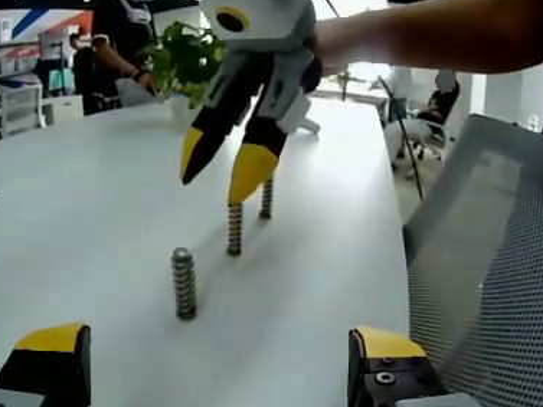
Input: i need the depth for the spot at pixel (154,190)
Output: Approximately 43.5 centimeters.
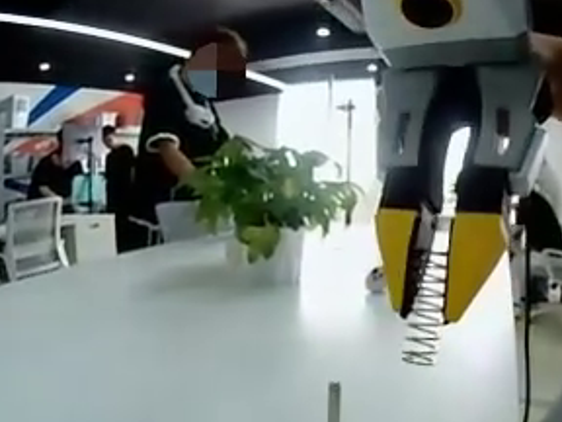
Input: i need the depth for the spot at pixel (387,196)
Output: Approximately 19.1 centimeters.
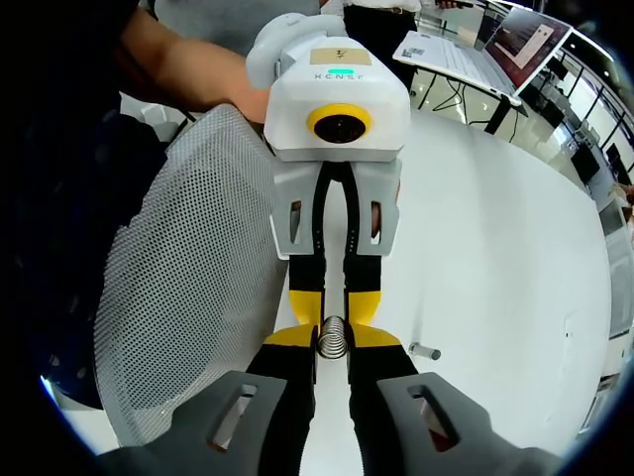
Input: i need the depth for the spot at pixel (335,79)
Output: Approximately 6.3 centimeters.
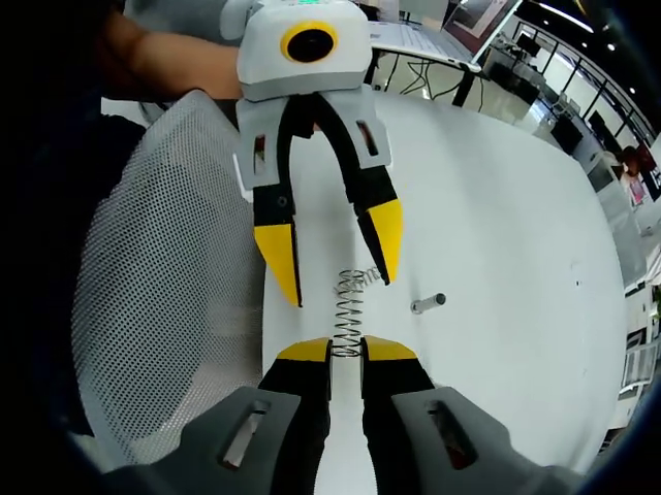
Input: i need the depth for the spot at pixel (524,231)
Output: Approximately 28.4 centimeters.
